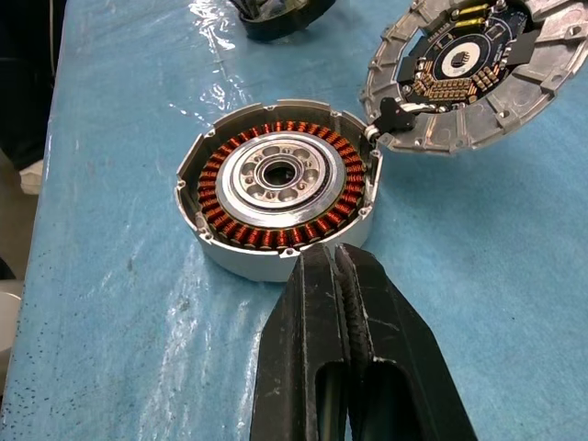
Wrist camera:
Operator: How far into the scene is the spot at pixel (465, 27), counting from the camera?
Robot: 6.1 inches
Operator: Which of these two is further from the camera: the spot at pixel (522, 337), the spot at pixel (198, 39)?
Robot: The spot at pixel (198, 39)
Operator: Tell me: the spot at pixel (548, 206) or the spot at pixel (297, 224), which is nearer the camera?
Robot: The spot at pixel (297, 224)
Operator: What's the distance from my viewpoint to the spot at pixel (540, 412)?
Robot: 5.1 inches
